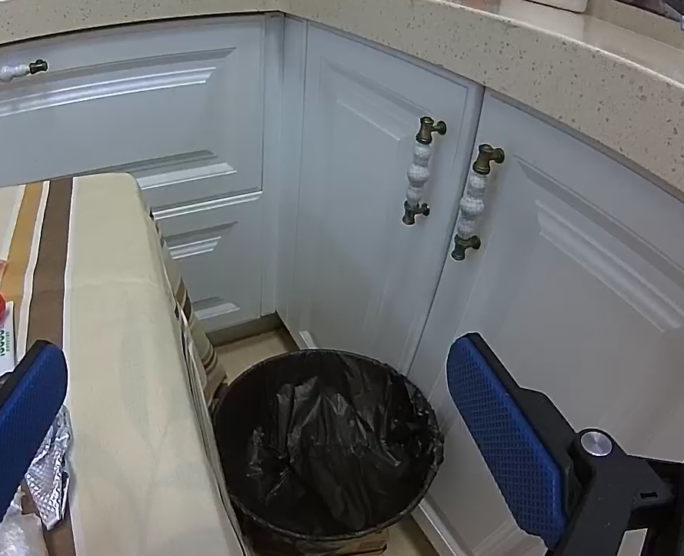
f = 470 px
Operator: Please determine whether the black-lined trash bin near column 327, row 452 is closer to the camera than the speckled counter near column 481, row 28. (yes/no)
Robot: no
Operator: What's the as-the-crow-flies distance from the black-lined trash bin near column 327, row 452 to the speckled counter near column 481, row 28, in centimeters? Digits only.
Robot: 51.8
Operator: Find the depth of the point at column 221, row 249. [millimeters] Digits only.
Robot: 856
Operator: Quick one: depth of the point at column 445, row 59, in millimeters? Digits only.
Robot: 380
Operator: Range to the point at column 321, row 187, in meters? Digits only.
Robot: 0.715
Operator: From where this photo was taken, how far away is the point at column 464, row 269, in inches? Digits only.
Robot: 19.2
